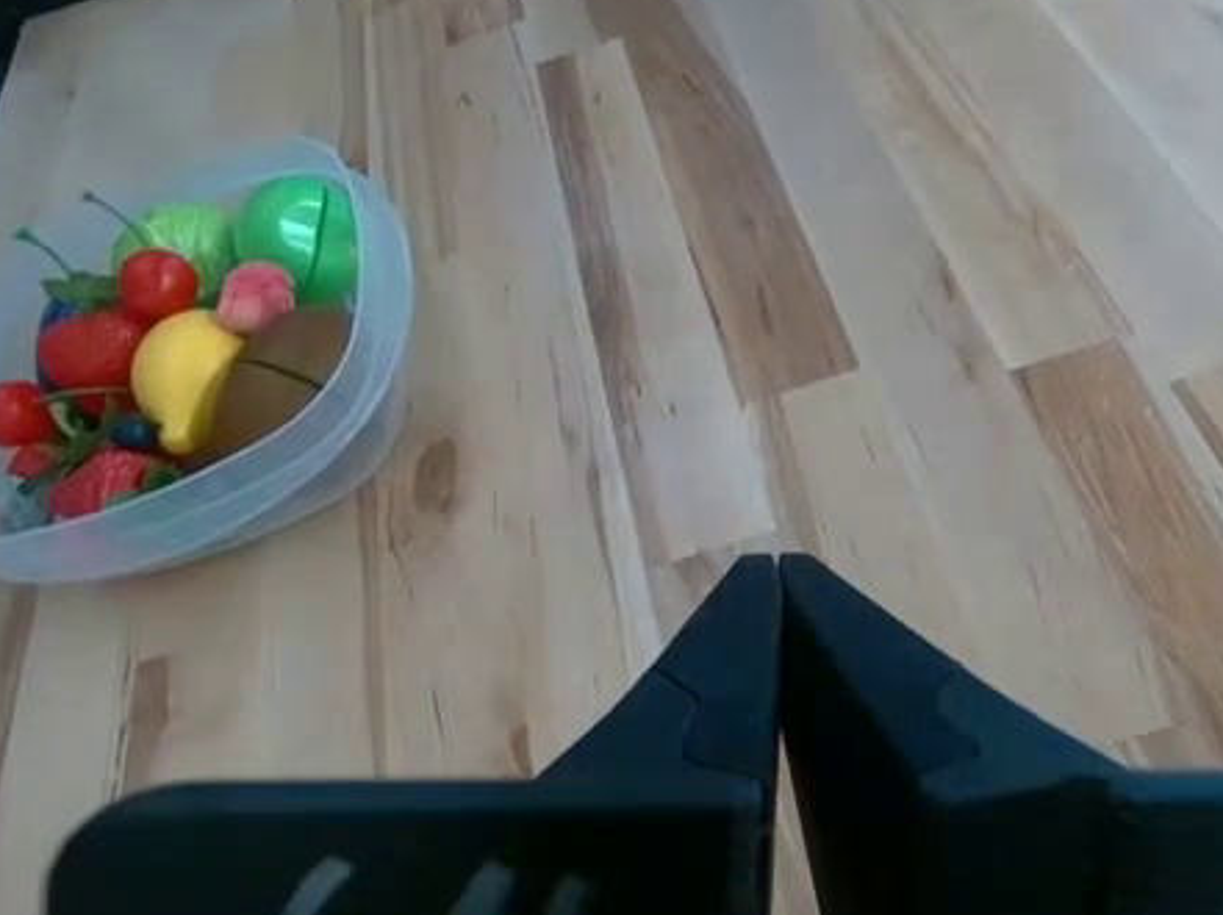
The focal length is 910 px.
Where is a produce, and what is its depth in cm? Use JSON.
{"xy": [298, 217], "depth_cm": 33.4}
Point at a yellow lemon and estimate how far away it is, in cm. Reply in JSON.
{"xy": [187, 353], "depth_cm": 30.5}
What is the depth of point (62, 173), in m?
0.472
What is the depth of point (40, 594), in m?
0.323
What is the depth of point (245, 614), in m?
0.304
